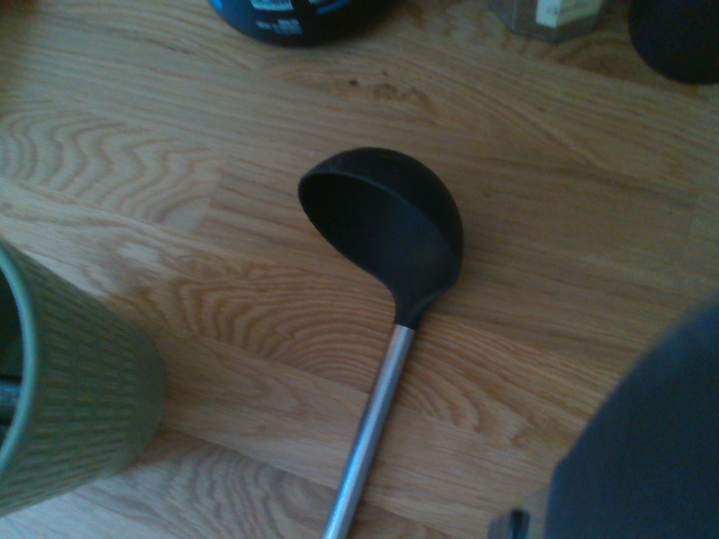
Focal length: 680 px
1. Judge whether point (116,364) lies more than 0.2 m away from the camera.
yes
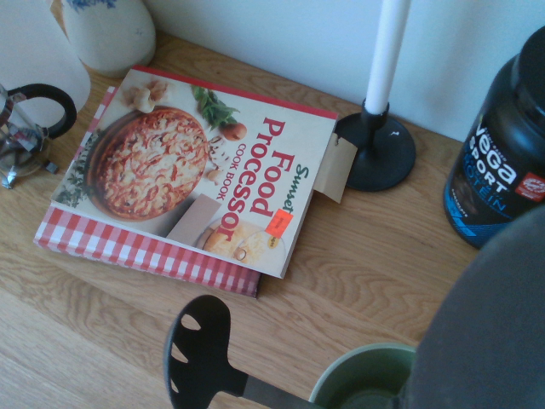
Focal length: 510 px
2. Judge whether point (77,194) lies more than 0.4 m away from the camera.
yes
